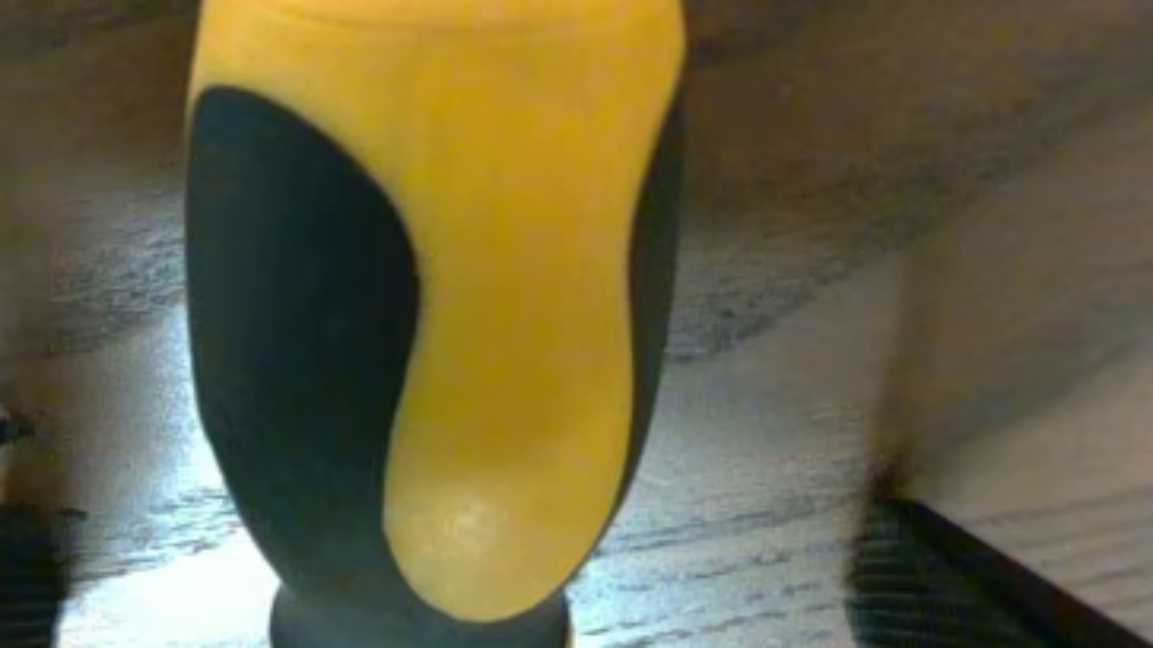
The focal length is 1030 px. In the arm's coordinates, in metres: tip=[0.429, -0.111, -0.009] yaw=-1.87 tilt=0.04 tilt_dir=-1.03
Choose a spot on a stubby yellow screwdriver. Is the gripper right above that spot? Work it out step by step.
Stubby yellow screwdriver: pixel (439, 138)
Going straight down, the gripper lands at: (445, 564)
Error right in the picture: about -0.002 m
Error up in the picture: about 0.053 m
Picture right, in the arm's axes = (cos(yaw), sin(yaw)) = (cos(-1.87), sin(-1.87)) = (-0.295, -0.956)
Picture up, in the arm's axes = (-sin(yaw), cos(yaw)) = (0.956, -0.295)
Move = error right * picture right + error up * picture up = -0.002 * (-0.295, -0.956) + 0.053 * (0.956, -0.295) = (0.051, -0.014) m
Target = tip + move = (0.429, -0.111) + (0.051, -0.014) = (0.480, -0.125) m
Length of the move = sqrt(0.051^2 + (-0.014)^2) = 0.053 m
Lined up (within 0.02 m)? 0.053 >= 0.02, so no
